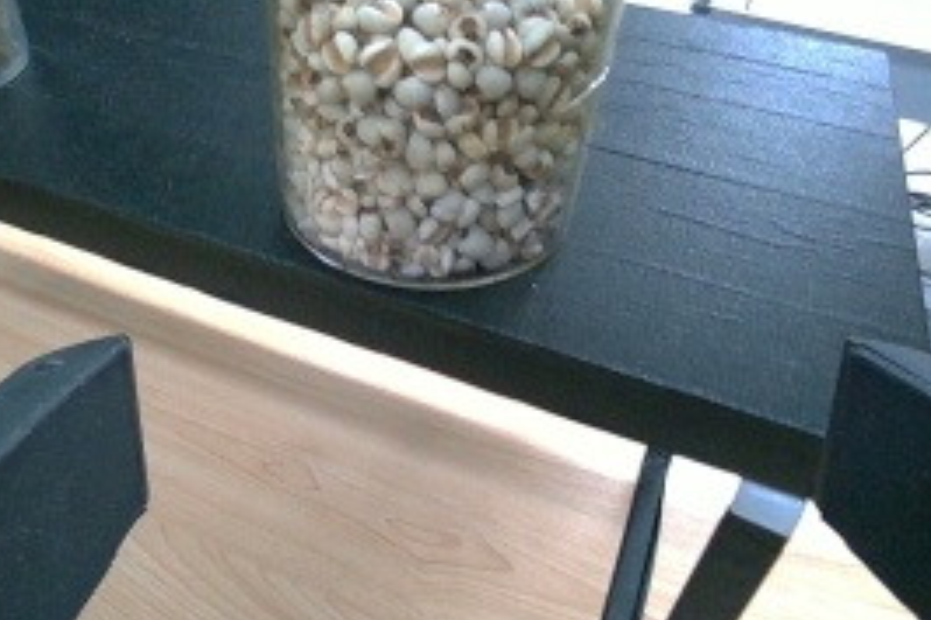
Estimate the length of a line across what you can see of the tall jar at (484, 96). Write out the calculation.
Actual size ≈ 5.8 cm
Opposite edges: (278, 96), (596, 96)
Size in the image = 596 − 278 = 318 px
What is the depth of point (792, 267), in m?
0.162
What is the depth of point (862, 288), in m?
0.158
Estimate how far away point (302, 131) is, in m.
0.139
